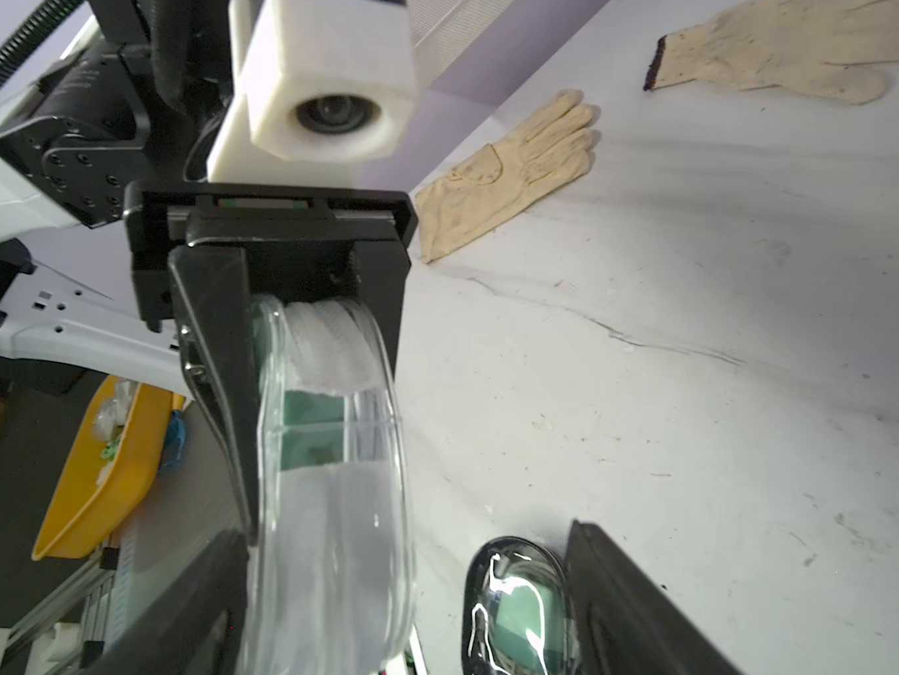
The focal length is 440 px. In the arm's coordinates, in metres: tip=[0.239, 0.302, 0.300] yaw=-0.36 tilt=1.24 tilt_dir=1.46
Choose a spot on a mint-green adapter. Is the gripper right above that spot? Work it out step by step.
Mint-green adapter: pixel (312, 419)
Going straight down, the gripper lands at: (668, 648)
Error right in the image ≈ -0.022 m
Error up in the image ≈ 0.029 m
Image right, in the arm's axes = (cos(yaw), sin(yaw)) = (cos(-0.36), sin(-0.36)) = (0.936, -0.352)
Image up, in the arm's axes = (-sin(yaw), cos(yaw)) = (0.352, 0.936)
Move = error right * image right + error up * image up = -0.022 * (0.936, -0.352) + 0.029 * (0.352, 0.936) = (-0.010, 0.035) m
Target = tip + move = (0.239, 0.302) + (-0.010, 0.035) = (0.229, 0.337) m
Length of the move = sqrt((-0.010)^2 + 0.035^2) = 0.036 m
Lined up (within 0.02 m)? 0.036 >= 0.02, so no
